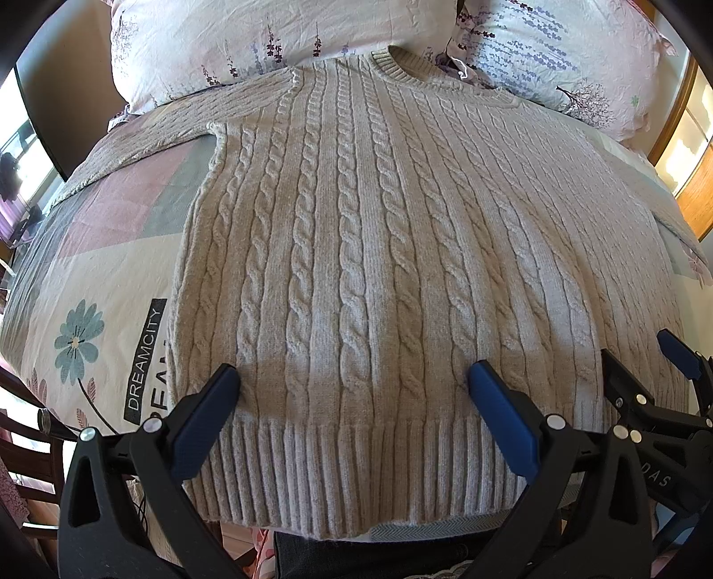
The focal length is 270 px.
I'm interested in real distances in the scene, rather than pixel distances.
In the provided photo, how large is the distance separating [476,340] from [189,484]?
5.78 inches

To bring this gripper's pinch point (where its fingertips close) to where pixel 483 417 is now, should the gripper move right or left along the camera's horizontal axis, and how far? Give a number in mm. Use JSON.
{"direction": "right", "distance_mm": 51}

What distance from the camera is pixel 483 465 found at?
0.297 ft

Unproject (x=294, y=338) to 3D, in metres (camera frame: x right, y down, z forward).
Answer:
(-0.026, 0.020, 0.116)

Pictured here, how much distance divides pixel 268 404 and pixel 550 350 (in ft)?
0.450

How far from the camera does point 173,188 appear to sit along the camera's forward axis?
0.179m

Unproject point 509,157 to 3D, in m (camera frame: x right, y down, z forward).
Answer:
(0.141, -0.122, 0.197)

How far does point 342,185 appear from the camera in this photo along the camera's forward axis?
6.31 inches

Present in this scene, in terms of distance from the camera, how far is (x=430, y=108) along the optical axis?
0.775 feet

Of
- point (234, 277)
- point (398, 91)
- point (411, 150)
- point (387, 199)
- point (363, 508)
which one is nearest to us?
point (363, 508)

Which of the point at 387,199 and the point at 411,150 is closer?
the point at 387,199

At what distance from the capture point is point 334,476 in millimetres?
89

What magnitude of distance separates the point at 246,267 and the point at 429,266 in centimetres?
9.3

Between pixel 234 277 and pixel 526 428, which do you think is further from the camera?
pixel 234 277

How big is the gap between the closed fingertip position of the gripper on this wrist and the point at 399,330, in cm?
3.1

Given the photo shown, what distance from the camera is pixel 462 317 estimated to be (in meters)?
0.120

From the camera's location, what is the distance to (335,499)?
0.276ft

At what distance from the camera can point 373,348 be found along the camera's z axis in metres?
0.112

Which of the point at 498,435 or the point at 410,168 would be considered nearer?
the point at 498,435

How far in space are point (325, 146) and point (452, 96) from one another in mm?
210

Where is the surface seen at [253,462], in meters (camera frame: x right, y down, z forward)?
(-0.041, 0.070, 0.092)

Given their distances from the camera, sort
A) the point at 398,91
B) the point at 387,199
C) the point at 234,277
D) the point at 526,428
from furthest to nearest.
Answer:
the point at 398,91 → the point at 387,199 → the point at 234,277 → the point at 526,428

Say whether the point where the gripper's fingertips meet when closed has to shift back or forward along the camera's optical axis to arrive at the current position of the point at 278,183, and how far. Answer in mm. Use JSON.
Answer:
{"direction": "forward", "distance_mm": 32}

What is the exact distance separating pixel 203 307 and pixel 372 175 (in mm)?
128

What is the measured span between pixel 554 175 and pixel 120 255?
378 mm

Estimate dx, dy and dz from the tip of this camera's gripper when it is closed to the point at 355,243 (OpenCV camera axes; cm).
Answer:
(0.1, -6.0, 0.8)

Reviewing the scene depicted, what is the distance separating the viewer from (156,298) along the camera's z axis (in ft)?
0.437
